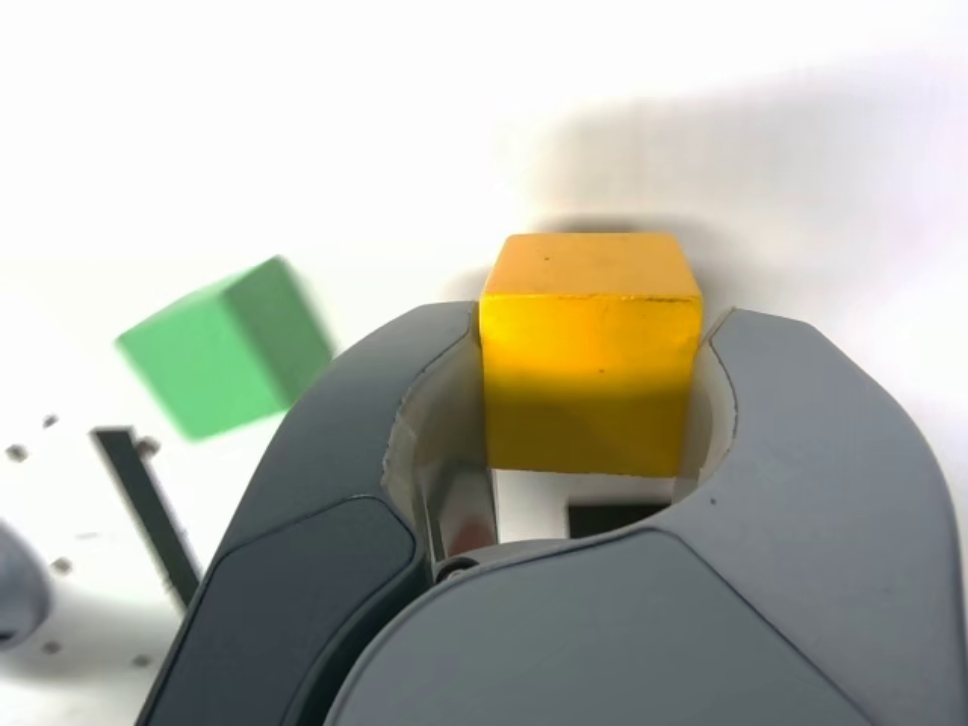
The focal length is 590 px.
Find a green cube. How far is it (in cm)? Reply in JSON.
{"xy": [233, 351], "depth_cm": 16.7}
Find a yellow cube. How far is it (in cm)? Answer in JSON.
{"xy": [590, 316], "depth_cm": 10.1}
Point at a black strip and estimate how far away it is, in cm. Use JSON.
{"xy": [132, 477], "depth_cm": 24.9}
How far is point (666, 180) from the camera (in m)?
0.169
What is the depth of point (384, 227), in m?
0.186
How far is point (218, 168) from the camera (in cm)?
18.4
